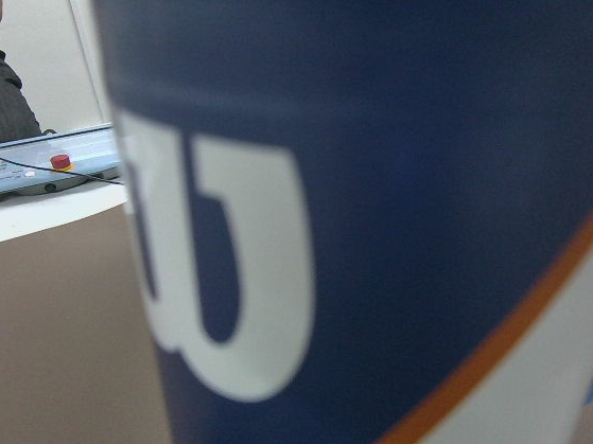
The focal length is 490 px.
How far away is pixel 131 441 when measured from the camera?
272 millimetres

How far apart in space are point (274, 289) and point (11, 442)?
0.214 meters

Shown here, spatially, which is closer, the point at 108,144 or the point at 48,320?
the point at 48,320

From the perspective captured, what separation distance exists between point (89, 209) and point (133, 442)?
0.534 metres

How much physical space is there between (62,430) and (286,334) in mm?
193

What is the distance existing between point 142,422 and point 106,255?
0.196 metres

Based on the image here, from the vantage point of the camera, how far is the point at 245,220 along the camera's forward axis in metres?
0.173

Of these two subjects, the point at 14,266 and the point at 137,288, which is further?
the point at 14,266

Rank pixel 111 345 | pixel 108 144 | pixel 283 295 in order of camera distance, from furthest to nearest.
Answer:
pixel 108 144 > pixel 111 345 > pixel 283 295

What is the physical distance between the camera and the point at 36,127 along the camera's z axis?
1.169 meters

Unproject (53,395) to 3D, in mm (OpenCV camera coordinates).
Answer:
(-150, 107, 305)

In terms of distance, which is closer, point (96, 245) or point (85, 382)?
point (85, 382)

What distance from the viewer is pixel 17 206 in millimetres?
770

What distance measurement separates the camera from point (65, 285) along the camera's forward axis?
1.333 ft

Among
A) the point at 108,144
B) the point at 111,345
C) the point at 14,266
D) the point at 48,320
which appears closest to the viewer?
the point at 111,345

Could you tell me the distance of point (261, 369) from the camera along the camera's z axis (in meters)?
0.171

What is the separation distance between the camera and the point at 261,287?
16.9 centimetres

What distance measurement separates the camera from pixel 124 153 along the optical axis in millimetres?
251

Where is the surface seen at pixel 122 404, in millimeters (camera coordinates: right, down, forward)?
(-104, 109, 295)

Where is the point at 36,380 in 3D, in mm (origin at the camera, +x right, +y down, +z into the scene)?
(-167, 102, 318)

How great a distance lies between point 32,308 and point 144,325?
0.099 m

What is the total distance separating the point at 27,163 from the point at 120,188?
0.611 feet

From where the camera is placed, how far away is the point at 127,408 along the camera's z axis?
0.957 ft
